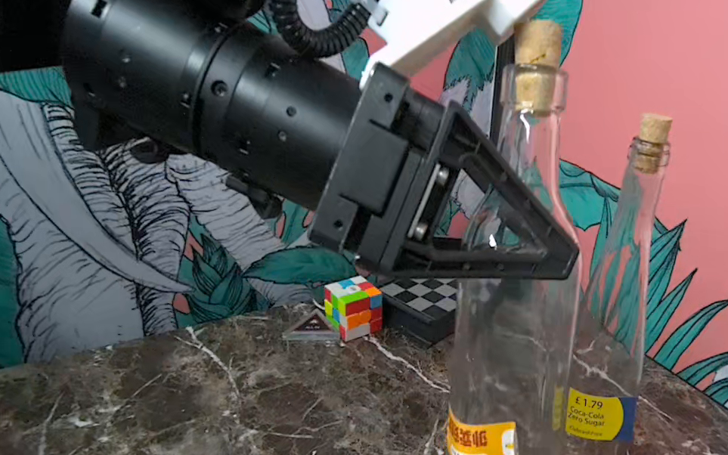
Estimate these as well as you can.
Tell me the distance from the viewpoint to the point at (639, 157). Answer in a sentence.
In camera coordinates, the point at (639, 157) has a depth of 32.0 centimeters.
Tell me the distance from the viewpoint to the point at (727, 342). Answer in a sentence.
In camera coordinates, the point at (727, 342) has a depth of 55.1 centimeters.
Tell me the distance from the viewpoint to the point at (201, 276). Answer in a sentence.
In camera coordinates, the point at (201, 276) has a depth of 77.5 centimeters.
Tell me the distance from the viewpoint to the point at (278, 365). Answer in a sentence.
In camera coordinates, the point at (278, 365) has a depth of 64.7 centimeters.
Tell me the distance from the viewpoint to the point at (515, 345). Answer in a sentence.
In camera coordinates, the point at (515, 345) has a depth of 21.2 centimeters.
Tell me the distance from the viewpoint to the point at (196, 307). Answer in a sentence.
In camera coordinates, the point at (196, 307) has a depth of 78.5 centimeters.
